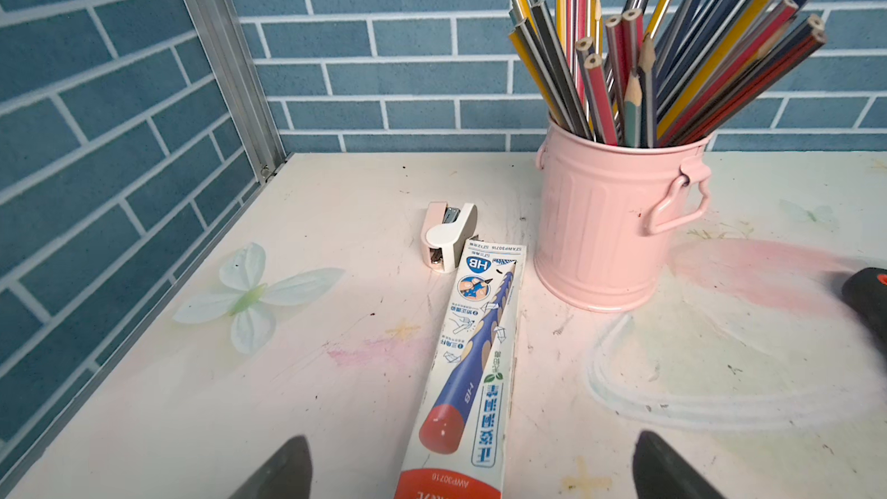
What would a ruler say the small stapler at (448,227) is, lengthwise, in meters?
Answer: 0.051
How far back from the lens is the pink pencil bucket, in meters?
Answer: 0.202
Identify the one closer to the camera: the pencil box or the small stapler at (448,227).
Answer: pencil box
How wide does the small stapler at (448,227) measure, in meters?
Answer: 0.035
